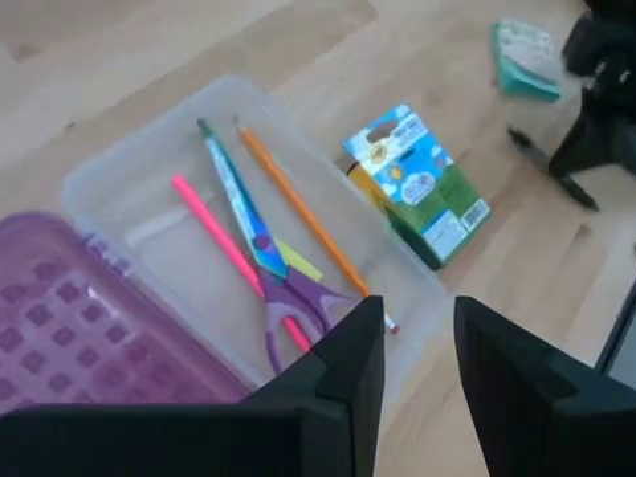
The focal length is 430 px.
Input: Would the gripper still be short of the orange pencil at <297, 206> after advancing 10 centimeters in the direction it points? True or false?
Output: True.
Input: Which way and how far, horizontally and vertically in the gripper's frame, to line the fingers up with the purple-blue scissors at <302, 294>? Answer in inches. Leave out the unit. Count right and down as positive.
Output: -2.4, 2.7
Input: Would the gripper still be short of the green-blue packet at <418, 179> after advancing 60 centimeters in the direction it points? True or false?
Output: False.
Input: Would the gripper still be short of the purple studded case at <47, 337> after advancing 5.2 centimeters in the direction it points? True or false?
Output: True.
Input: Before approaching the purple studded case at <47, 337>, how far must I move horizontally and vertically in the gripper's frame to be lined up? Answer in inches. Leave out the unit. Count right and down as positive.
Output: -7.4, 2.7
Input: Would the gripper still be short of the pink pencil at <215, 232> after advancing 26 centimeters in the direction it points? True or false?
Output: False.
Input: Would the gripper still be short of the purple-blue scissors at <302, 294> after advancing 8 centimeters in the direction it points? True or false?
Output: True.
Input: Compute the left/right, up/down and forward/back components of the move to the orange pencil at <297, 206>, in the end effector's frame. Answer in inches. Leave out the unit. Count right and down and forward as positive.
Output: -2.8, 0.9, 7.7
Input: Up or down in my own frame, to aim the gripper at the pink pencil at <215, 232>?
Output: down
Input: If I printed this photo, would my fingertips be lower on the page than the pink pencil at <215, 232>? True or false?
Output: True.
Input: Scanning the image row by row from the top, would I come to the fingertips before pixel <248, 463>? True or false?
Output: True.
